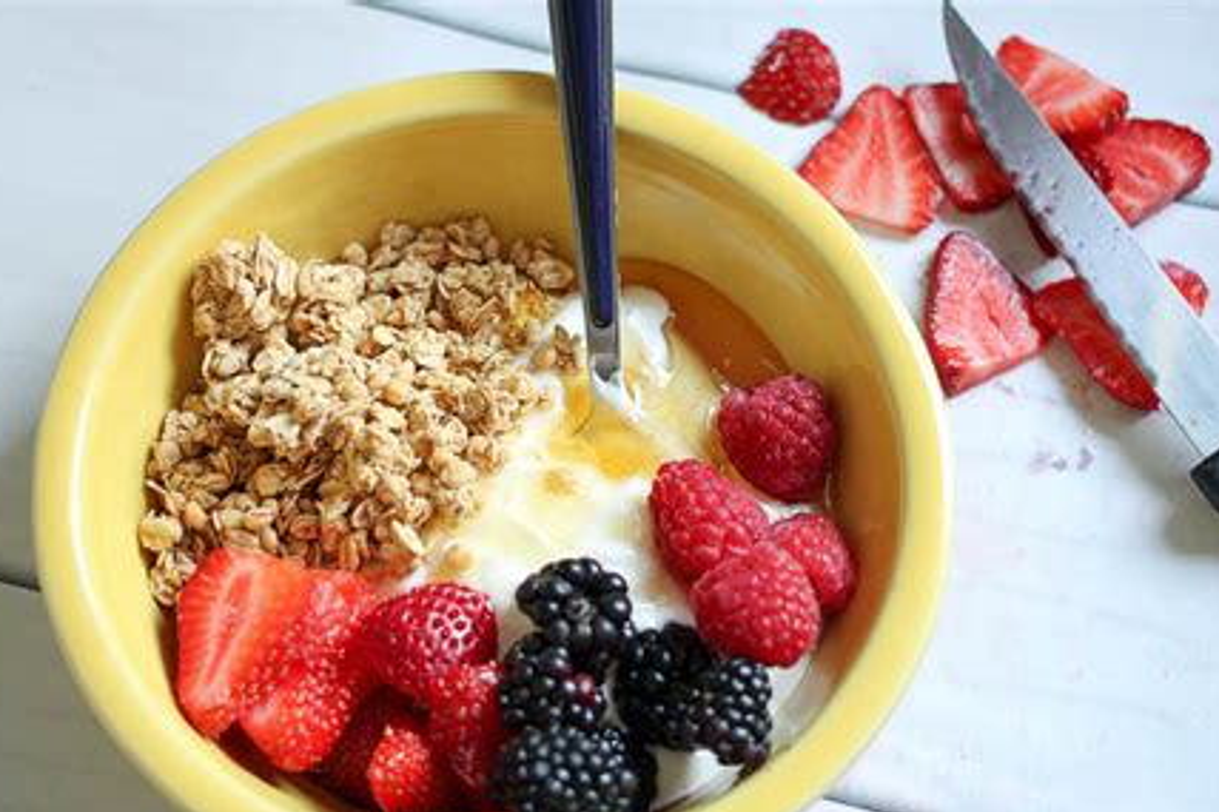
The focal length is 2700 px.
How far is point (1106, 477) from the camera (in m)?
0.493
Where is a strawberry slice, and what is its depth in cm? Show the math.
Pixel: (314, 676)
Endpoints: (280, 767), (351, 574)
Size in pixels = sqrt((351 - 280)**2 + (767 - 574)**2) = 206 px
Physical size ~ 3.3 cm
Distance from the camera = focal length * physical size / size in pixels = 2700 * 3.3 / 206 = 43.3 cm
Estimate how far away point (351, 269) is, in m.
0.471
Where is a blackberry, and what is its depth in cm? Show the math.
Pixel: (571, 784)
Endpoints: (494, 796), (653, 776)
Size in pixels = sqrt((653 - 494)**2 + (796 - 776)**2) = 160 px
Physical size ~ 2.4 cm
Distance from the camera = focal length * physical size / size in pixels = 2700 * 2.4 / 160 = 40.5 cm
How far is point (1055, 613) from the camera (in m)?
0.483
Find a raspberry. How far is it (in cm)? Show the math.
Pixel: (778, 437)
Endpoints: (753, 388), (813, 497)
Size in pixels = sqrt((813 - 753)**2 + (497 - 388)**2) = 124 px
Physical size ~ 2.1 cm
Distance from the camera = focal length * physical size / size in pixels = 2700 * 2.1 / 124 = 45.7 cm
